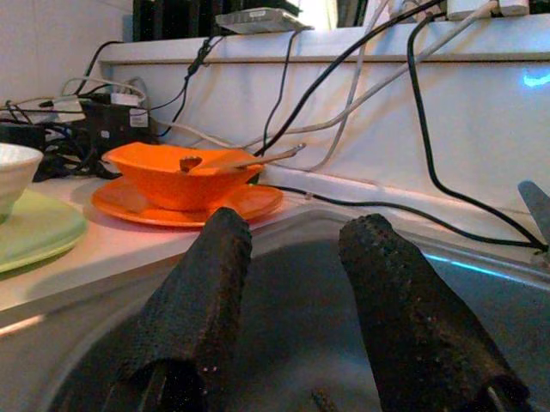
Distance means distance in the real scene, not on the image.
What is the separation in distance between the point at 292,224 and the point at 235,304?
33.3cm

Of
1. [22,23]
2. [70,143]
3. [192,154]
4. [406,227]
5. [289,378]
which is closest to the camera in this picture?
[289,378]

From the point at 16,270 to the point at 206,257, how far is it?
9.27 inches

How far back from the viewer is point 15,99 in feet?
2.213

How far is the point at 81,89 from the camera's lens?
742 millimetres

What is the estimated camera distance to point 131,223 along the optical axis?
0.348 meters

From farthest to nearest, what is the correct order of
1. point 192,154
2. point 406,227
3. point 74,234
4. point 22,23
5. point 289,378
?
point 22,23
point 192,154
point 406,227
point 289,378
point 74,234

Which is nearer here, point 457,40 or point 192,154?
point 457,40

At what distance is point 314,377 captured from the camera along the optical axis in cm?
37.9

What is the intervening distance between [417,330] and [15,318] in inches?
8.36

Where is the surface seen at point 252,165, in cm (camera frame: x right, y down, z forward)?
(-2.2, -3.8, 35.8)

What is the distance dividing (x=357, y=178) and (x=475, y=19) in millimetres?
227

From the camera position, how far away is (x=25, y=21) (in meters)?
0.671

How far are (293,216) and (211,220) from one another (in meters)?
0.331

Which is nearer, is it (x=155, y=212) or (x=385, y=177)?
(x=155, y=212)

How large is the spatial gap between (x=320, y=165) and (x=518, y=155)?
0.800 feet

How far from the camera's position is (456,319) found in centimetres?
6.3

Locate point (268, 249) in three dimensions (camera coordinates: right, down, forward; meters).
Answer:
(-0.004, 0.046, 0.335)

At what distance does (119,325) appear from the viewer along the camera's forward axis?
20.4 centimetres

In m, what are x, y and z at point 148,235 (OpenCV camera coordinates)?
(-0.117, 0.031, 0.324)

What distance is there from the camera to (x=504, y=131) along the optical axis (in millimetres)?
377

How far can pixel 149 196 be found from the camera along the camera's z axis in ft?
1.226

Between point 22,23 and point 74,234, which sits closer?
point 74,234
